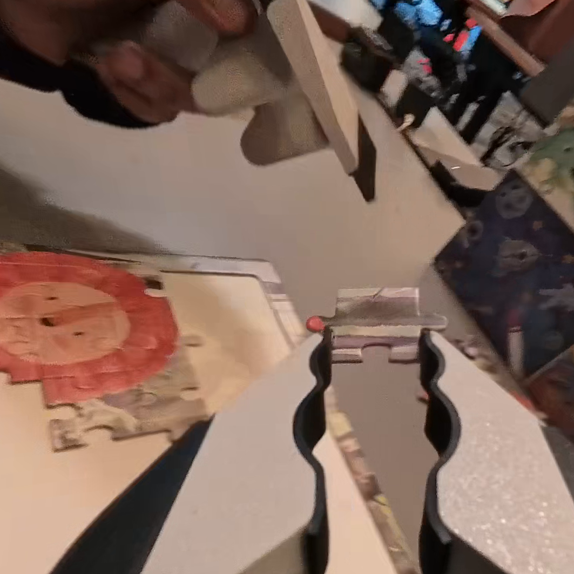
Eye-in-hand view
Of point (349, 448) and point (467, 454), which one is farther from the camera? Point (349, 448).
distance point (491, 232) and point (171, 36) 273 mm.
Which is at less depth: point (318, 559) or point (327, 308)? Point (318, 559).
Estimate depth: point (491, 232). 371 mm.
